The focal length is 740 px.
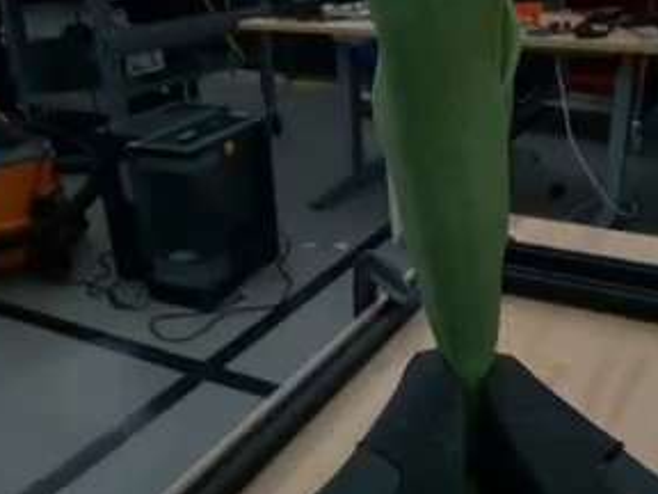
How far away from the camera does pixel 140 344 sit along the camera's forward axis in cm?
220.1

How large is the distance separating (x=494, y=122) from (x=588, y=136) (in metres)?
3.562

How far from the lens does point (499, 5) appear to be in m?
0.092

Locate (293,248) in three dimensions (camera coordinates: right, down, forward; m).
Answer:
(-0.123, 0.006, 2.772)

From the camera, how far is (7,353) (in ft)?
7.193

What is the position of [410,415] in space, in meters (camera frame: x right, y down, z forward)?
(0.009, 0.019, 0.082)

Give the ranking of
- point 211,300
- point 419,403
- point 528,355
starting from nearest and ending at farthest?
point 419,403 → point 528,355 → point 211,300

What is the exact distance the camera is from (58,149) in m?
2.811

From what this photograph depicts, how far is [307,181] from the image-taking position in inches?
134.77

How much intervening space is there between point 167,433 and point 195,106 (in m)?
1.280

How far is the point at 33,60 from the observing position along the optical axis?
11.354 ft

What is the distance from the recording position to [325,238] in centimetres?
282.8

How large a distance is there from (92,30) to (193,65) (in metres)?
0.545

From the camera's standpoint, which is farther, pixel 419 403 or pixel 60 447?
pixel 60 447

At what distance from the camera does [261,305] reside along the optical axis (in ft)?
7.765

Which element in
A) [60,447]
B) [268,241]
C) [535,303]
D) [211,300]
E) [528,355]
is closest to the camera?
[528,355]

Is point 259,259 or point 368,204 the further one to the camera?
point 368,204

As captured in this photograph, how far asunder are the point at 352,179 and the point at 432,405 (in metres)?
3.321

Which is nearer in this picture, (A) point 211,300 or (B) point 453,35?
(B) point 453,35

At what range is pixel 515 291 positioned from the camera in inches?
25.18

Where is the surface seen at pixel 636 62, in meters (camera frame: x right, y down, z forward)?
(1.091, -0.653, 2.533)

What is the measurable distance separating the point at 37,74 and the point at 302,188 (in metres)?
1.297

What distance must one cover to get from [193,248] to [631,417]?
204.3 centimetres
